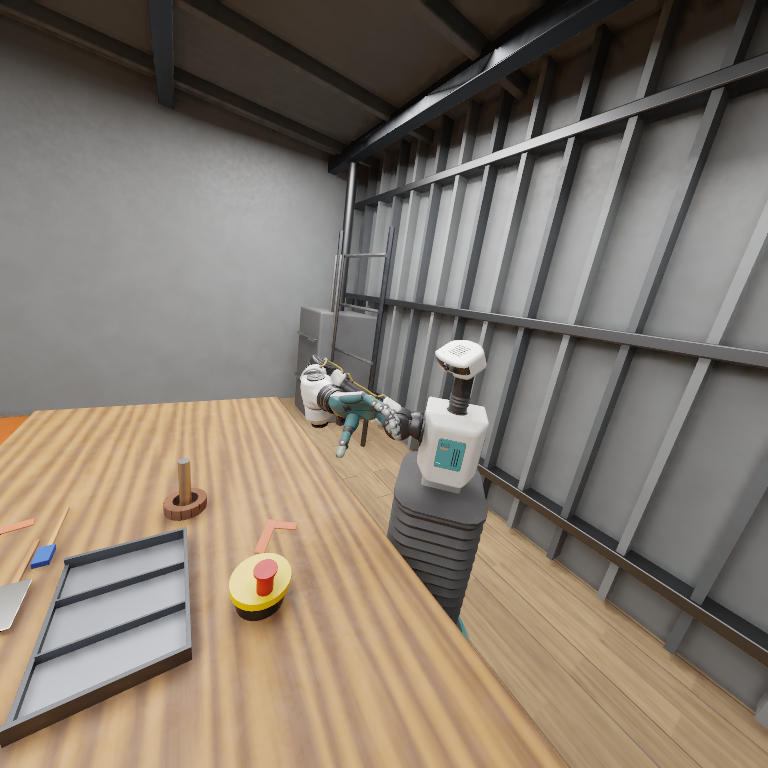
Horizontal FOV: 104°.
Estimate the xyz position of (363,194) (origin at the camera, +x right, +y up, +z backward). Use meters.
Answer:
(-0.275, 2.543, -4.022)

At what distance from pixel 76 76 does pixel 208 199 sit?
45.39 inches

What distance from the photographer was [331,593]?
749mm

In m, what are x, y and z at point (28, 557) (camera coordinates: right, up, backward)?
(-0.854, -0.417, -0.720)

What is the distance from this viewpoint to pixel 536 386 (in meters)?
2.17

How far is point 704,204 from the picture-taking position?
145.0 cm

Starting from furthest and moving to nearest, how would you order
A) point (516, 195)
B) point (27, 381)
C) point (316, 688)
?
point (27, 381) → point (516, 195) → point (316, 688)

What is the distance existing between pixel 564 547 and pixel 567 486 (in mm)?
429

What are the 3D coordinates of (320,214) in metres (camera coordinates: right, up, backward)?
(-0.820, 2.189, -3.869)

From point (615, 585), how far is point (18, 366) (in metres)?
5.14

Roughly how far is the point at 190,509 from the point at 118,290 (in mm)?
3289

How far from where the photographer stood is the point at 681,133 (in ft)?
4.94

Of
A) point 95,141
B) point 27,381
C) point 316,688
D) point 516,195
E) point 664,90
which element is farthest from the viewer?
point 27,381

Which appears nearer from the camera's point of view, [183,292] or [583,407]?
[583,407]

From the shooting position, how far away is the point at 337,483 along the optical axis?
3.883 ft

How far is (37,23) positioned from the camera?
84.24 inches

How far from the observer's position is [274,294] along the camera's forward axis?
151.91 inches

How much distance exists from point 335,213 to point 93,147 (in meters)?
2.34

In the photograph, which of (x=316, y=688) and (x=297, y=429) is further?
(x=297, y=429)

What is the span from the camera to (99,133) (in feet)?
8.75

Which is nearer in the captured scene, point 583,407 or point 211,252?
point 583,407

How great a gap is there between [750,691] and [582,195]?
2690 mm

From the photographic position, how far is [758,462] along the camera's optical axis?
1343mm
